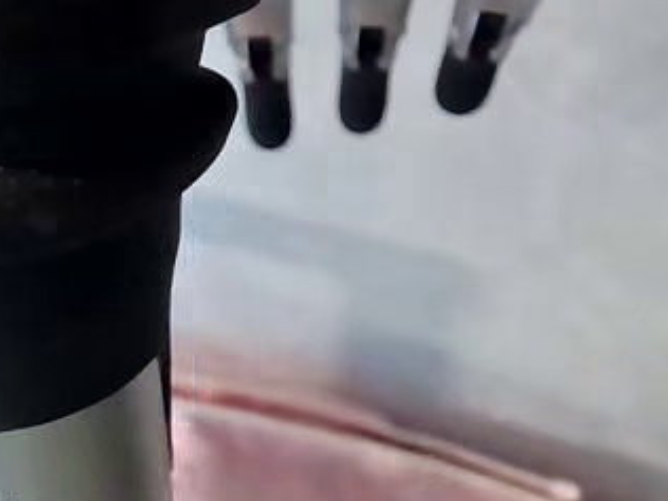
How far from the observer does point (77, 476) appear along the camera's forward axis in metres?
0.077

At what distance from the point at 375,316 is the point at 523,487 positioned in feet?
0.465

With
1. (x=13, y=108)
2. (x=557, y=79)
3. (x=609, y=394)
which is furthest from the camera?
(x=609, y=394)

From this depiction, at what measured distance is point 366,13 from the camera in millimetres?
145

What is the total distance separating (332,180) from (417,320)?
10.0cm

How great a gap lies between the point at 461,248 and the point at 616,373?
0.414ft

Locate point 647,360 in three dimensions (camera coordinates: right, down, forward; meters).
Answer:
(0.186, 0.065, 0.395)

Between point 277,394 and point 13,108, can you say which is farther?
point 277,394

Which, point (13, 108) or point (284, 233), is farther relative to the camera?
point (284, 233)

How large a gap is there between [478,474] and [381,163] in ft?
0.677

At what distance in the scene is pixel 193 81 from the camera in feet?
0.201

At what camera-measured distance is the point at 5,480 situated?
0.073 m

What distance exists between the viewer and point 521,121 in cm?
33.6

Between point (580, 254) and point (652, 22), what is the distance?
12.7 centimetres

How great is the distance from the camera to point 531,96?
330mm

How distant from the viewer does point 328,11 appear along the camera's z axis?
1.028 feet

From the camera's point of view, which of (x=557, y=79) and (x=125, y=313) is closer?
(x=125, y=313)

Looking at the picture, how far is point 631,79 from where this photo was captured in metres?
0.326

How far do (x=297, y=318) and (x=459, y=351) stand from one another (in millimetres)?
100

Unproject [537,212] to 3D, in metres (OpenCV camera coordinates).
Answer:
(0.112, -0.021, 0.357)

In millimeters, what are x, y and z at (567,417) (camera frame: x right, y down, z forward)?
(144, 103, 412)

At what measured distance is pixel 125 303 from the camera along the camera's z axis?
6.7 centimetres

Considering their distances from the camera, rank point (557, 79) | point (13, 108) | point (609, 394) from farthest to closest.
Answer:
point (609, 394)
point (557, 79)
point (13, 108)
